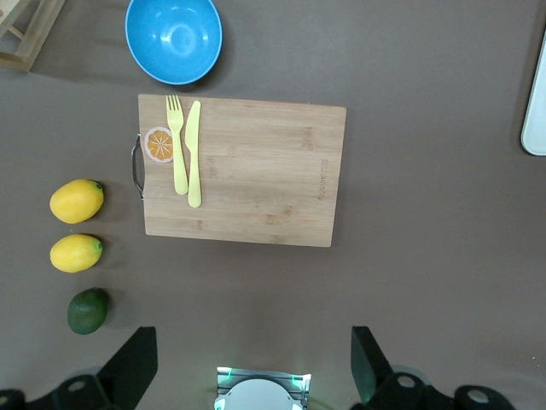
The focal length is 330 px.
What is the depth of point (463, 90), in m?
0.517
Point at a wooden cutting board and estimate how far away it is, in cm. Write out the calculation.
Location: (270, 155)
Endpoints: (144, 163), (338, 177)
Size in the image = sqrt((338 - 144)**2 + (177 - 163)**2) = 195 px
True size ~ 32.0 cm
Depth = focal length * true size / size in the image = 330 * 32.0 / 195 = 54.2 cm
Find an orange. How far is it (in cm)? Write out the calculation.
Location: (158, 140)
Endpoints: (158, 127), (158, 161)
Size in the image = 161 - 127 = 34 px
True size ~ 5.4 cm
Depth = focal length * true size / size in the image = 330 * 5.4 / 34 = 52.4 cm
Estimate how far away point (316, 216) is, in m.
0.567
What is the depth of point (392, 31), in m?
0.495
